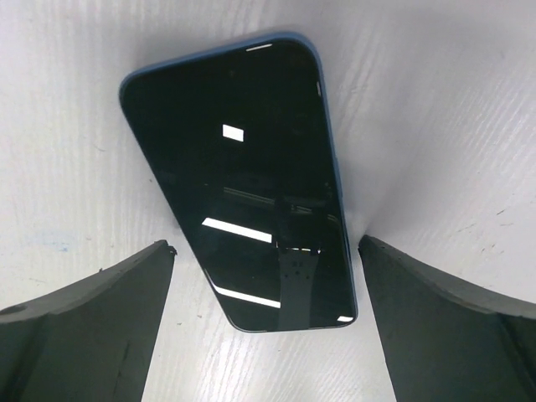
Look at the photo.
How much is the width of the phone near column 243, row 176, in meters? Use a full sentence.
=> From the image, the width of the phone near column 243, row 176 is estimated at 0.072 m.
